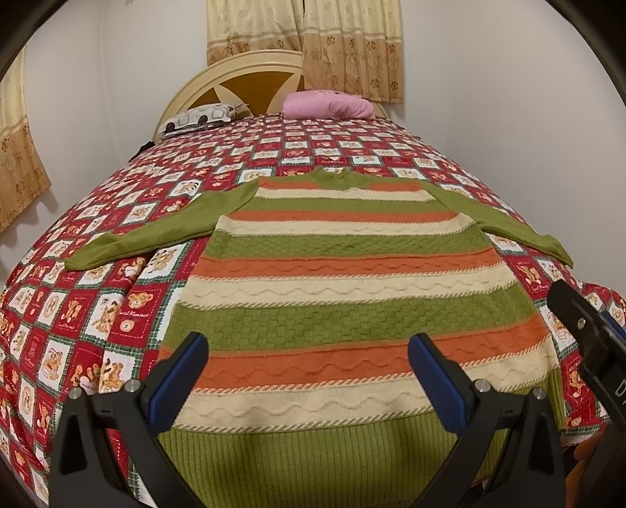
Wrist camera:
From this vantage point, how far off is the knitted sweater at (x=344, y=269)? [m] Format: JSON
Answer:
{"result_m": 0.268}
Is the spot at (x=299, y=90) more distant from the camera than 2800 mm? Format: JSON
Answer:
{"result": false}
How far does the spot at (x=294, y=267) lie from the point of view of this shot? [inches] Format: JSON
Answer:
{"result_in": 10.7}
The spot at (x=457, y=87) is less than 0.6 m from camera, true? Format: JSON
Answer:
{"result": false}
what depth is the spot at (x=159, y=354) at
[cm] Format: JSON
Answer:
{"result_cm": 18.9}
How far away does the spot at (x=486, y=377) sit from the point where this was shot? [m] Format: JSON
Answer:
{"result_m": 0.159}
